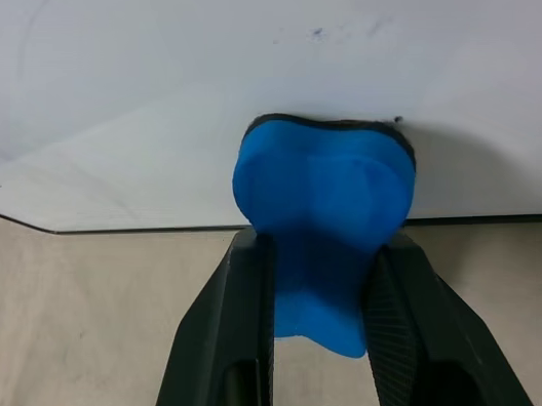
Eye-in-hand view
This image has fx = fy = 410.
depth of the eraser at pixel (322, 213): 7.8cm
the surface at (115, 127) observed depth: 9.0cm
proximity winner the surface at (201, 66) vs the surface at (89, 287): The surface at (201, 66)
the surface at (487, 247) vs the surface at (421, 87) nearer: The surface at (421, 87)
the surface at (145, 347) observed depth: 17.8cm
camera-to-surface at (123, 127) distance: 9.0cm
